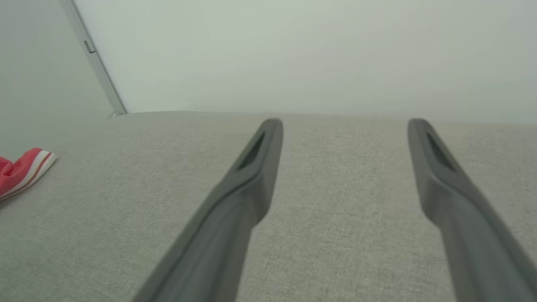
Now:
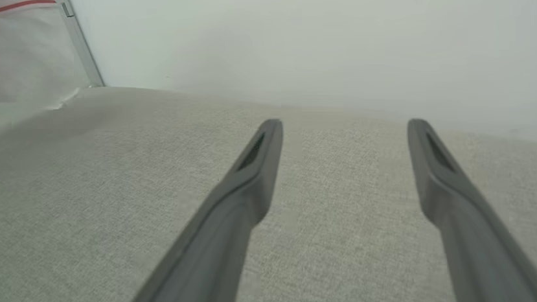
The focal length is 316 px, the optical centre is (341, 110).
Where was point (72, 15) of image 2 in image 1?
[94, 51]
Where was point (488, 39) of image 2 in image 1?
[472, 39]
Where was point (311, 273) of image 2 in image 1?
[341, 232]
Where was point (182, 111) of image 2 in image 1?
[213, 126]
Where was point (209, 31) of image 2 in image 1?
[223, 54]
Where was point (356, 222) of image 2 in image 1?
[372, 195]
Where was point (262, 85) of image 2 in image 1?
[275, 99]
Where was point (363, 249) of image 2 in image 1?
[379, 213]
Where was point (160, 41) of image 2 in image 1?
[177, 68]
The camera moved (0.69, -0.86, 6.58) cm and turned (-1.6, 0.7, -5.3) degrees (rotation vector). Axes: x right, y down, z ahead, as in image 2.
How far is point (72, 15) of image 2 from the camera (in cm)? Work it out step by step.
Match in image 1: (94, 51)
Lens distortion: too large to triangulate
Depth by eye ≈ 80.2 cm
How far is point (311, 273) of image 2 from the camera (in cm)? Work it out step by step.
Match in image 1: (341, 232)
Lens distortion: small
Corrected for the turn = (341, 232) rotated by (1.6, -0.7, 5.3) degrees = (326, 221)
Parallax in y = 221 - 273 = -52 px
Pixels from centre = 221 - 110 = 111 px
Depth = (focal length × move down - pixels from centre × move ahead) / parallax = (316 × (-0.86) - 111 × 6.58) / (-52) = (-271.76 - 730.38) / (-52) = -1002.14 / (-52) = 19.3 cm
